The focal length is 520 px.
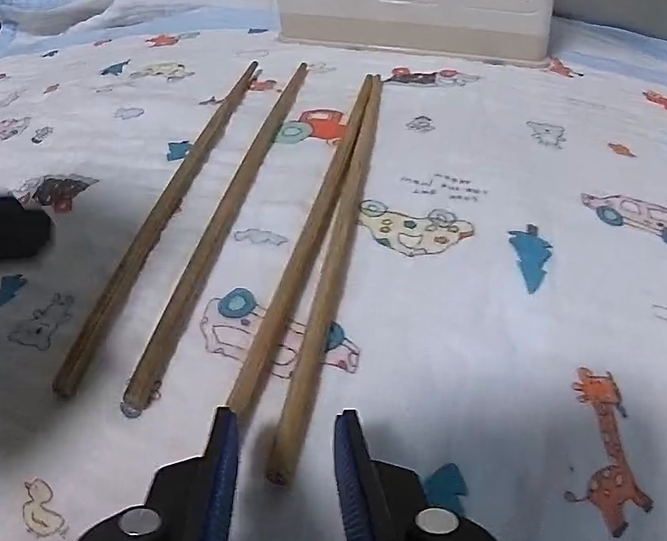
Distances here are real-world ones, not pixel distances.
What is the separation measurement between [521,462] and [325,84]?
236 mm

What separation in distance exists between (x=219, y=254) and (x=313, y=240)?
0.036 metres

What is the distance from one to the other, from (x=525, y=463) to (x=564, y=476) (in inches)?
0.48

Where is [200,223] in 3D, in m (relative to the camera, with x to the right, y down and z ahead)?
(-0.054, -0.019, 0.207)

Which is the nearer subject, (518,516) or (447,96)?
(518,516)

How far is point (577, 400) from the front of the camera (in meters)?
0.143

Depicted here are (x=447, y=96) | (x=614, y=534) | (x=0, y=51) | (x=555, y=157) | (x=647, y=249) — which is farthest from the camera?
(x=0, y=51)

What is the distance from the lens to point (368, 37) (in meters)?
0.330

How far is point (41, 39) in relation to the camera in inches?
17.17

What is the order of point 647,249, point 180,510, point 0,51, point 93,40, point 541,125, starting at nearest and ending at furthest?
point 180,510 → point 647,249 → point 541,125 → point 93,40 → point 0,51

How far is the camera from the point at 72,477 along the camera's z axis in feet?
0.426

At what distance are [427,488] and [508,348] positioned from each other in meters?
0.054

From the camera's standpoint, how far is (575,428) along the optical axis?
0.137 metres

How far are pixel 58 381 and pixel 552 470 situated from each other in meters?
0.154

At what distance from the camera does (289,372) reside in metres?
0.156

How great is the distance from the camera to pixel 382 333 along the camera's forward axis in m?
0.165

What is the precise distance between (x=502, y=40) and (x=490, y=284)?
0.697 feet

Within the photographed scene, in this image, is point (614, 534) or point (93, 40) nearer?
point (614, 534)

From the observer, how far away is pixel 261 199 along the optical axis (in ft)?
0.710

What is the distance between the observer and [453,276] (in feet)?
0.593

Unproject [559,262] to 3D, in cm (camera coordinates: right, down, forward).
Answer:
(8.5, -0.4, 18.4)

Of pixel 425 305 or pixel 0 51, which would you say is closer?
pixel 425 305

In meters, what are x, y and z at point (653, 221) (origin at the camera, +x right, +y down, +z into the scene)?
(0.144, -0.023, 0.201)
